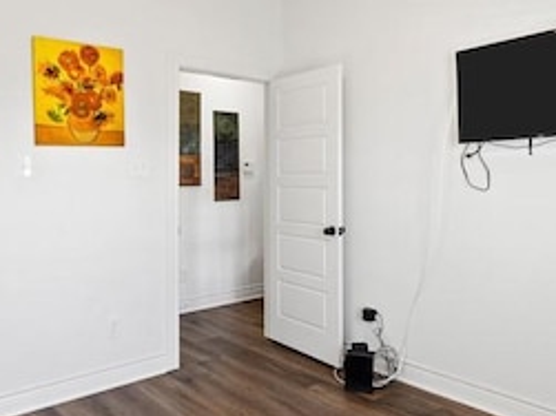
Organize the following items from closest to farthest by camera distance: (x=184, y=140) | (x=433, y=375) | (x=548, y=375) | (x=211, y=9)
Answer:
1. (x=548, y=375)
2. (x=433, y=375)
3. (x=211, y=9)
4. (x=184, y=140)

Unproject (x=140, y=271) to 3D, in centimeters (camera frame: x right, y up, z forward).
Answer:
(-89, -40, 363)

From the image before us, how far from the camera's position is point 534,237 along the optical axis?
2.72 m

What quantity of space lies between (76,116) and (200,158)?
216 cm

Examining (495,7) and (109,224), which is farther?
(109,224)

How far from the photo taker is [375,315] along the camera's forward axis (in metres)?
3.54

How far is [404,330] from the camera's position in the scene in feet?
11.2

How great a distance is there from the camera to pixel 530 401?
2.78m

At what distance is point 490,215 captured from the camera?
114 inches

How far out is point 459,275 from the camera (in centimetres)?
308

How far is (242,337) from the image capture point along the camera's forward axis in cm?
446

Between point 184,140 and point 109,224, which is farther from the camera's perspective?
point 184,140

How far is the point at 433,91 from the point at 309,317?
1859mm

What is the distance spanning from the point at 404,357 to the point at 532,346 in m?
0.89

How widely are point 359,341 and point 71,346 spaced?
1.85 meters

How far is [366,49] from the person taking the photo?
3554mm

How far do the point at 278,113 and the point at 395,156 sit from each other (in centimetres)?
113

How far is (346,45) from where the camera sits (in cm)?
370

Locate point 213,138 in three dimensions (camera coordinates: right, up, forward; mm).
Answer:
(-626, 753, 5478)

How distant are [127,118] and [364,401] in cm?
233

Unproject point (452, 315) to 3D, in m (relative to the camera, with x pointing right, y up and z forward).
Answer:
(1.08, -0.64, 3.13)

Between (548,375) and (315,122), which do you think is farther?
(315,122)

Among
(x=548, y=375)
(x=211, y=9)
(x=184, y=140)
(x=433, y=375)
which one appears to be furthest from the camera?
(x=184, y=140)
